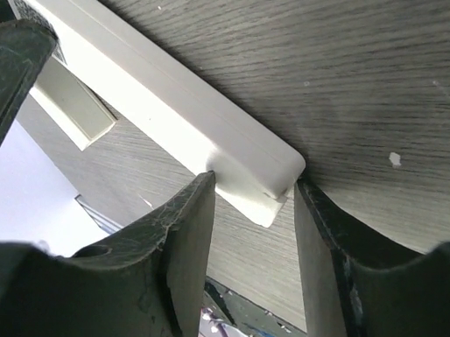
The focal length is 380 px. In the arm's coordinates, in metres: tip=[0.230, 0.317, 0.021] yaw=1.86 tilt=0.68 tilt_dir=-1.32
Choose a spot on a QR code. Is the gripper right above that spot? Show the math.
QR code: at (28, 13)
Where the gripper would land: (253, 184)
Error right in the picture ≈ -0.115 m
Error up in the picture ≈ 0.037 m
Picture right, in the arm's axes = (cos(yaw), sin(yaw)) = (cos(1.86), sin(1.86)) = (-0.285, 0.958)
Picture up, in the arm's axes = (-sin(yaw), cos(yaw)) = (-0.958, -0.285)
Move = error right × picture right + error up × picture up = -0.115 × (-0.285, 0.958) + 0.037 × (-0.958, -0.285) = (-0.003, -0.121) m
Goal = tip + move = (0.230, 0.317) + (-0.003, -0.121) = (0.227, 0.196) m
Length of the move = √((-0.003)² + (-0.121)²) = 0.121 m
Lined up (within 0.02 m)? 0.121 ≥ 0.02, so no
